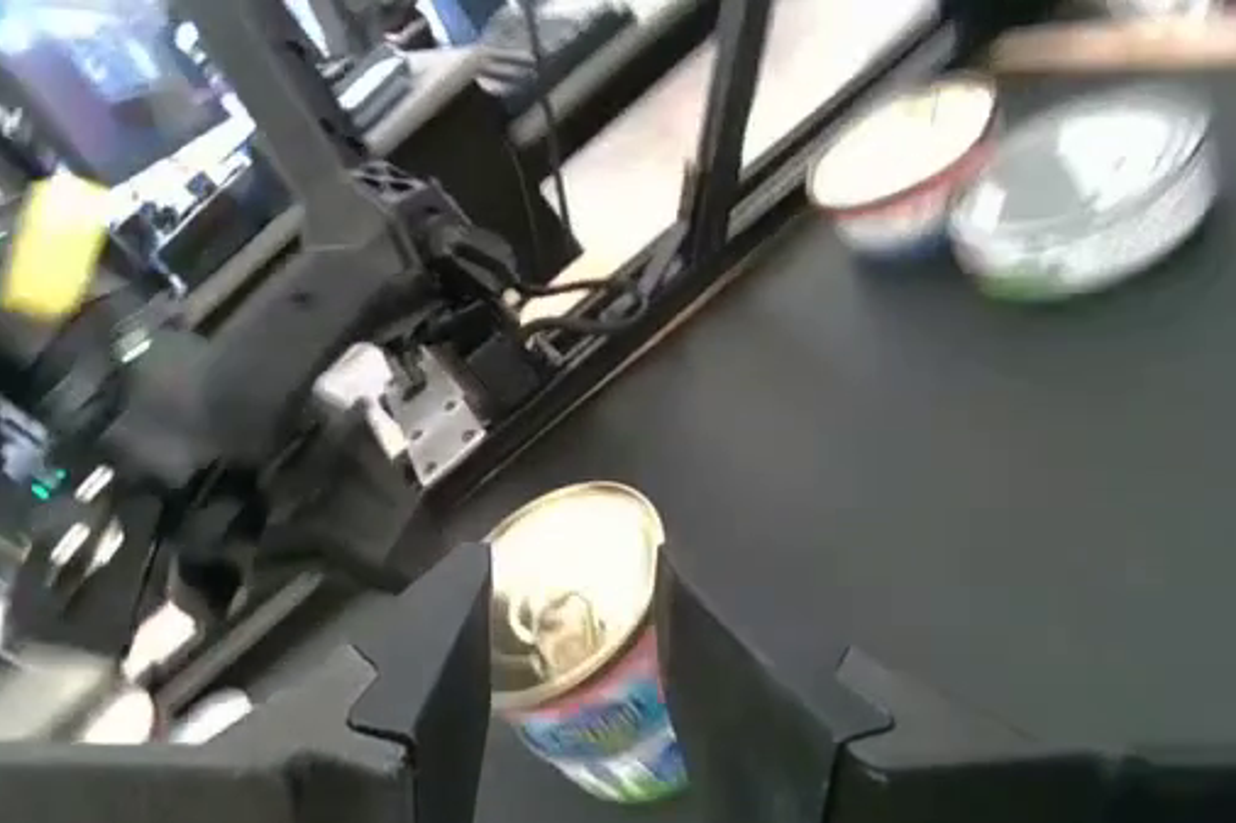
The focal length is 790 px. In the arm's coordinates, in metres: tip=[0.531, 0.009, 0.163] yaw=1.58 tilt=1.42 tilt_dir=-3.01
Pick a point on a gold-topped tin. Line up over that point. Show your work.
Gold-topped tin: at (580, 641)
Where the gripper would land: below the picture
Gap right in the picture ≈ -0.050 m
Gap up in the picture ≈ 0.083 m
Picture right, in the arm's axes = (cos(yaw), sin(yaw)) = (cos(1.58), sin(1.58)) = (-0.009, 1.000)
Picture up, in the arm's axes = (-sin(yaw), cos(yaw)) = (-1.000, -0.009)
Move = gap right × picture right + gap up × picture up = -0.050 × (-0.009, 1.000) + 0.083 × (-1.000, -0.009) = (-0.083, -0.051) m
Target = tip + move = (0.531, 0.009) + (-0.083, -0.051) = (0.448, -0.042) m
Distance to move = √((-0.083)² + (-0.051)²) = 0.097 m
Already lined up (within 0.02 m)? 0.097 ≥ 0.02, so no
